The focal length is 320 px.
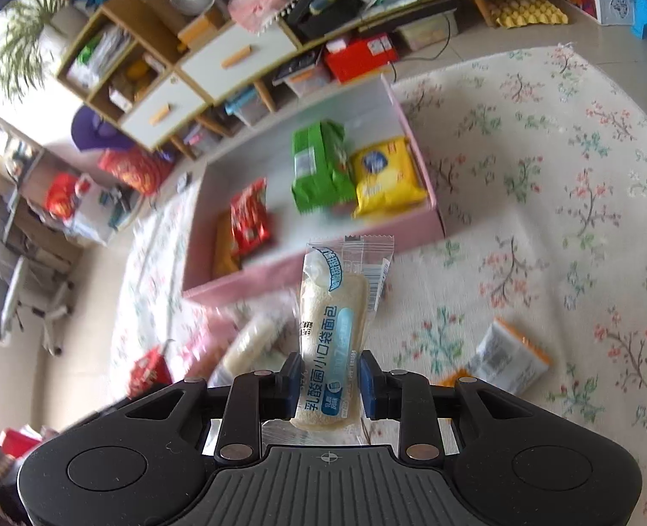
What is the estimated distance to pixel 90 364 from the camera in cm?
120.0

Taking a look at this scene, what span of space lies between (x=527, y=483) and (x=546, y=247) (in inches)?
8.06

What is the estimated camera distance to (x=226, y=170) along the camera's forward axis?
40.4 centimetres

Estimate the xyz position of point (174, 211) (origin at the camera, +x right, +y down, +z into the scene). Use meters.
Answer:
(-0.248, -0.088, 0.484)

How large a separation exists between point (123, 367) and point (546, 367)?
1.687 feet

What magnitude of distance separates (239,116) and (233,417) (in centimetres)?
127.3

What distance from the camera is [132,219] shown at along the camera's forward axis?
148.8cm

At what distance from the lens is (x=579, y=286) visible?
0.550 feet

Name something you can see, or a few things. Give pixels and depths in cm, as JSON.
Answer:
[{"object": "long white packet", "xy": [248, 342], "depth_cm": 25.0}, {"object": "white bread packet", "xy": [332, 316], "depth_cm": 13.8}, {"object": "pink box", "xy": [273, 273], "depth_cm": 26.7}]

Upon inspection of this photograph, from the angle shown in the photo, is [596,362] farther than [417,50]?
No

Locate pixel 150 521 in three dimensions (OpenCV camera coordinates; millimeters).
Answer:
(-28, 40, 32)

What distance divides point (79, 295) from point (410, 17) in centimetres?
229.1

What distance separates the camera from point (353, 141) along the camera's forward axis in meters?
0.333

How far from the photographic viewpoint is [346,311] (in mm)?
139

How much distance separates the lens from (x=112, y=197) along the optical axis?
1472 mm

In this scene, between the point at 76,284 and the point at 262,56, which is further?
the point at 76,284

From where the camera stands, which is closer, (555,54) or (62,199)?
(555,54)

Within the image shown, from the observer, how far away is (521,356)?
6.53 inches
